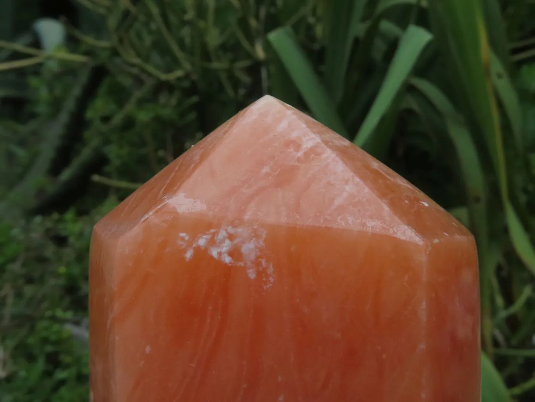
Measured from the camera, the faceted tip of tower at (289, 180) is 9.9 cm away.
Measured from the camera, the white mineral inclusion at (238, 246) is 9.6 cm away.
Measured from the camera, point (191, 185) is 10.0 cm away.
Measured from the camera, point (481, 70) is 12.9 cm away.
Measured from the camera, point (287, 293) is 9.5 cm away.
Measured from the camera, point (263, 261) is 9.6 cm away.
